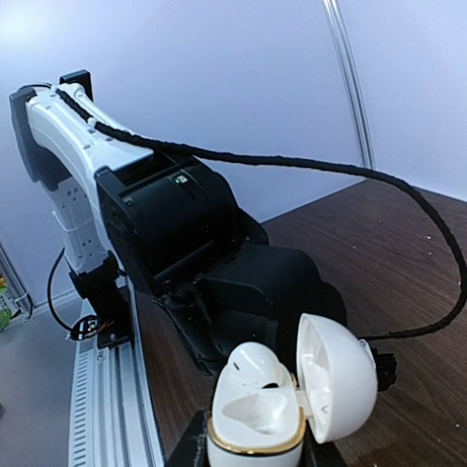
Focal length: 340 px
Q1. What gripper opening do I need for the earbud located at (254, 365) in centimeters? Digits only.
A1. 1.5

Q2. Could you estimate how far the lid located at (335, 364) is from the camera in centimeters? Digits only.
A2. 7.1

